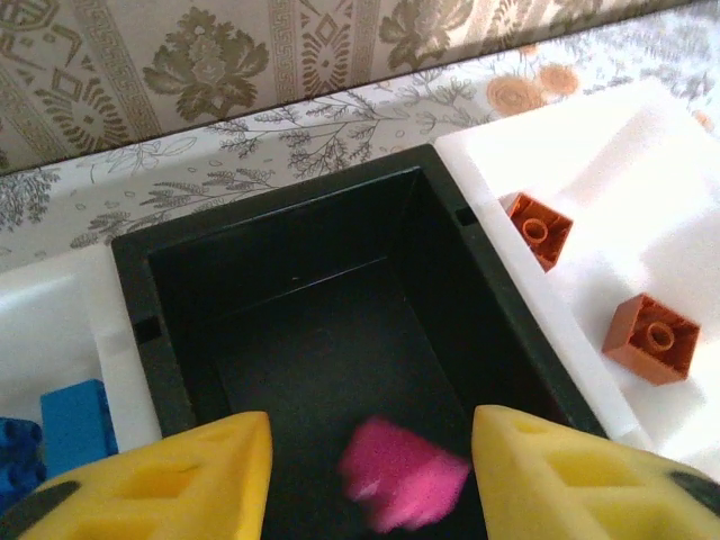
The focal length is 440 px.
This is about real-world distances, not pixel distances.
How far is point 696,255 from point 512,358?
0.408ft

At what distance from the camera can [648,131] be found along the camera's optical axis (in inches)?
8.01

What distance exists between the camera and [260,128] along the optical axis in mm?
261

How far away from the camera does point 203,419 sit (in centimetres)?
13.1

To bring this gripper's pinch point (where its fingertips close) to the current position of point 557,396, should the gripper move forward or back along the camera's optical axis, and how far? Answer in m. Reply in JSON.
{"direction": "forward", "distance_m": 0.043}

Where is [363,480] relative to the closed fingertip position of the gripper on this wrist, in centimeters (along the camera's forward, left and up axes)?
(7.6, 0.2, -4.8)

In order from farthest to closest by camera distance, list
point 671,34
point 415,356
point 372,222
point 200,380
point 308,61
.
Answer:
1. point 671,34
2. point 308,61
3. point 415,356
4. point 372,222
5. point 200,380

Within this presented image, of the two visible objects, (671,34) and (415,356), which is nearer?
(415,356)

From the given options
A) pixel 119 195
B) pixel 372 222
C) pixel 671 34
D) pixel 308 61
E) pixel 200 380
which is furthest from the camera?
pixel 671 34

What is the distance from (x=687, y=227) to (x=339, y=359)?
17.5 cm

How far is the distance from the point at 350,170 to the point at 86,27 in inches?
5.85

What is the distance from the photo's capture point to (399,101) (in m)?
0.283

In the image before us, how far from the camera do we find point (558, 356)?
0.465ft

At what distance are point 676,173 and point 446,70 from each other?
0.162m

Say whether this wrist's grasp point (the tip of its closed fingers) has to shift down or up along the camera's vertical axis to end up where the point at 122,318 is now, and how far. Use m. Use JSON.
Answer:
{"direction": "up", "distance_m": 0.020}

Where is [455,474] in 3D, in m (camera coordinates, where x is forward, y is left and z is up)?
(0.162, -0.034, -0.076)

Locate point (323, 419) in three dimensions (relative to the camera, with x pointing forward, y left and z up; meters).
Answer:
(0.196, 0.018, -0.066)

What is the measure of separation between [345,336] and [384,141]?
0.413 ft

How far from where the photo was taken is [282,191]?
0.155m

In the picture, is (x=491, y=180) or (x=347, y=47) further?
(x=347, y=47)

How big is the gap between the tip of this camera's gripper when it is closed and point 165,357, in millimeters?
69

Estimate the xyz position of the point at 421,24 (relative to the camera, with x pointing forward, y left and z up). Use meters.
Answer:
(0.282, -0.037, 0.160)

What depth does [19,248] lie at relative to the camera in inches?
8.50

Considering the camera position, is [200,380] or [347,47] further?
[347,47]

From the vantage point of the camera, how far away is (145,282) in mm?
135

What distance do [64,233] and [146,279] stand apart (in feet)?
0.402

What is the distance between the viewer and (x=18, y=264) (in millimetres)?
212
